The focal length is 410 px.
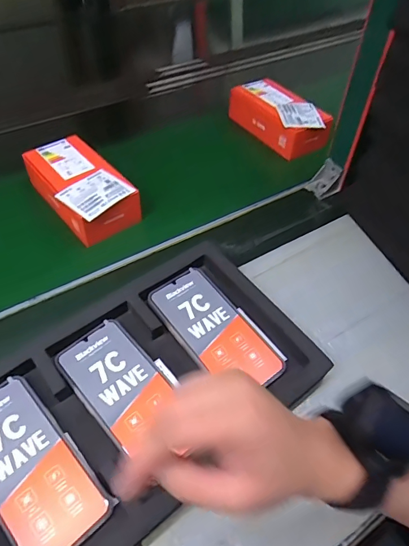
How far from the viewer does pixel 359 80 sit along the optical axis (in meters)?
0.570

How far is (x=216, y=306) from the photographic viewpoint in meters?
0.486

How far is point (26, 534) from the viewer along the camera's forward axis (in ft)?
1.111

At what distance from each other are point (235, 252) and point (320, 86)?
35.66 inches

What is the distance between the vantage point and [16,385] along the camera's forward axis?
0.410 metres

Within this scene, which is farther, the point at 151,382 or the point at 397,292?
the point at 397,292

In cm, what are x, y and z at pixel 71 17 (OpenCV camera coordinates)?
(-44.7, -85.7, 136.9)

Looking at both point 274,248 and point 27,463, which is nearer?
point 27,463

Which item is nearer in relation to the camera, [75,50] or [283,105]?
[283,105]

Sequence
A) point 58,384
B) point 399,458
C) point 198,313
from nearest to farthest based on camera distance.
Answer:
1. point 399,458
2. point 58,384
3. point 198,313

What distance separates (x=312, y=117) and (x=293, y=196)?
19.2 cm

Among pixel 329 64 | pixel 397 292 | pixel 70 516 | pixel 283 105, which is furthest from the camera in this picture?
pixel 329 64

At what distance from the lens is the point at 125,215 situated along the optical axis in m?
0.577

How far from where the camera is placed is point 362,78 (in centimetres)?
56.5

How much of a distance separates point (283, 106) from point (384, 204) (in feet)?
1.008

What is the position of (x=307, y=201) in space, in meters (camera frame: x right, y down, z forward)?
(0.162, -0.113, 0.646)

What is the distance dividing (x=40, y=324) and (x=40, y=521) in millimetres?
206

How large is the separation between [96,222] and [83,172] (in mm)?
90

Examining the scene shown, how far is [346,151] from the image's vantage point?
2.094 ft

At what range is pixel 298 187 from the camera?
68.1 centimetres

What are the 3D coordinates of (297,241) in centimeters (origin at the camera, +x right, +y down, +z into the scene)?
(13.8, -4.6, 60.2)

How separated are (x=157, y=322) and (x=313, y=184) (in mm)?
375

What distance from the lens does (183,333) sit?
0.460 metres
